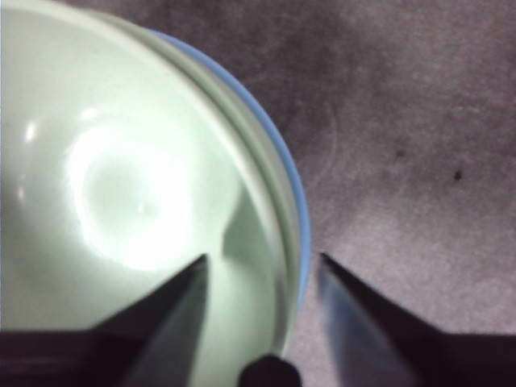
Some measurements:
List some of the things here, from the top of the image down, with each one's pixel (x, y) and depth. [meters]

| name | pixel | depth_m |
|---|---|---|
| light green bowl | [126, 161] | 0.144 |
| blue bowl | [288, 161] | 0.113 |

